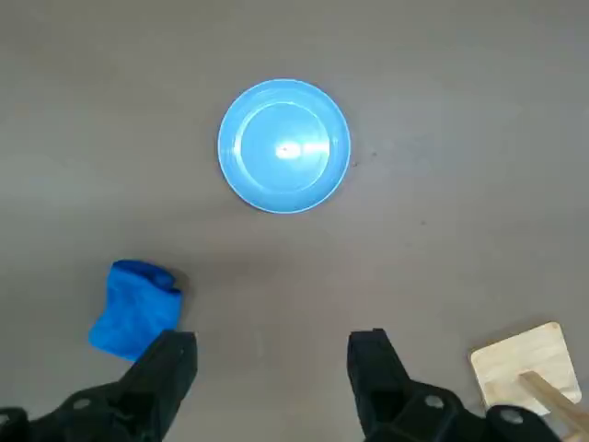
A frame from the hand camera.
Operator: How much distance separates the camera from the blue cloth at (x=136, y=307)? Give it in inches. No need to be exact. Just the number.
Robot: 22
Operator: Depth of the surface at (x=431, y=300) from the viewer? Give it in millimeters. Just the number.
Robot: 595
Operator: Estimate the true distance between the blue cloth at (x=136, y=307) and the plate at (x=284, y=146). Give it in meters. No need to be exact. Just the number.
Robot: 0.34
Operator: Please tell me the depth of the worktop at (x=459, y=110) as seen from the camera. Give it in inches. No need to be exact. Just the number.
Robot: 22
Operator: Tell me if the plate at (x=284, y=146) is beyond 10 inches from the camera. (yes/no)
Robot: yes
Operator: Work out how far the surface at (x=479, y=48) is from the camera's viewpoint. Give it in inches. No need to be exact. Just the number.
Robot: 21
